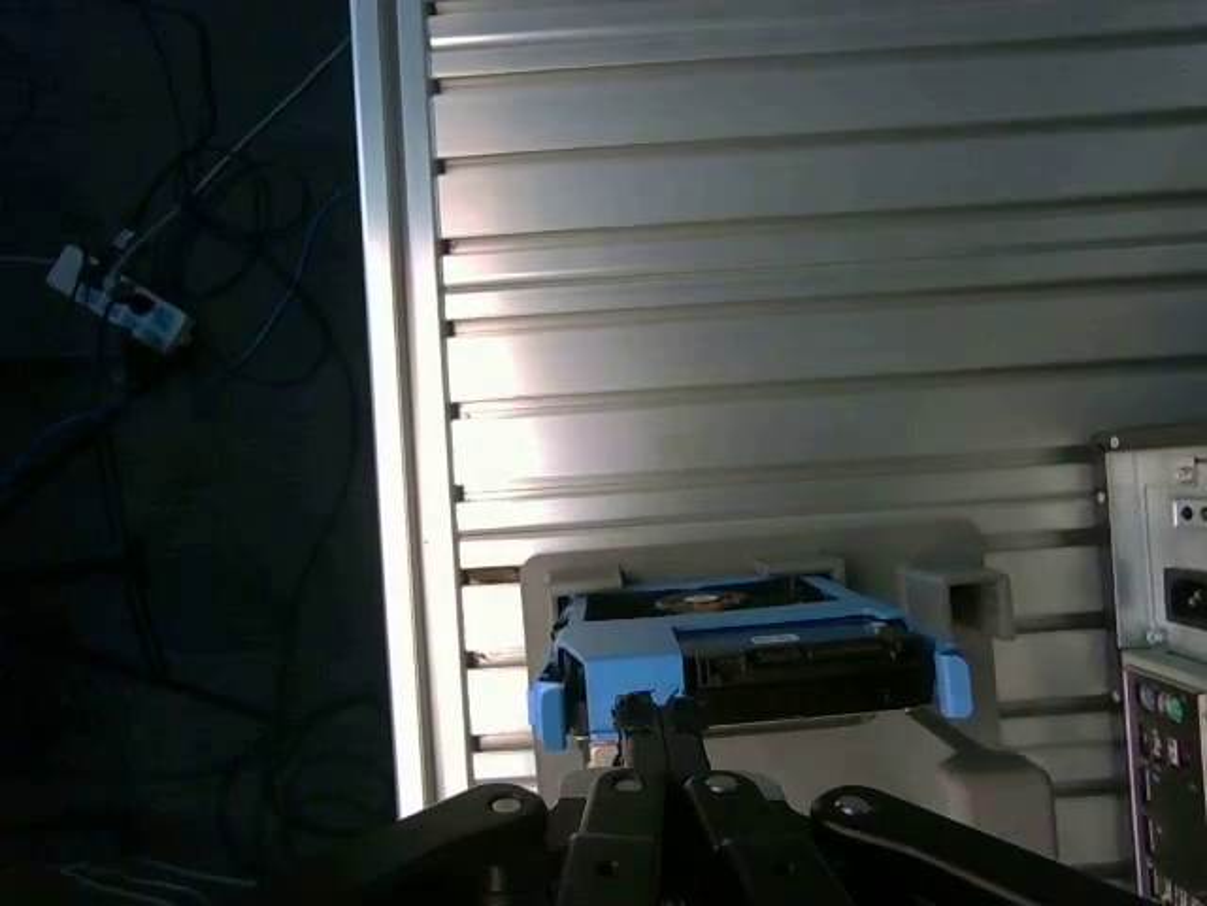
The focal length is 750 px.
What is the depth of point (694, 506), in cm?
35.5
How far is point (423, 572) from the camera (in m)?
0.360
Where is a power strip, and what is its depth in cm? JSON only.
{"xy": [161, 325], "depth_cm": 114.6}
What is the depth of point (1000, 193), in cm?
35.6
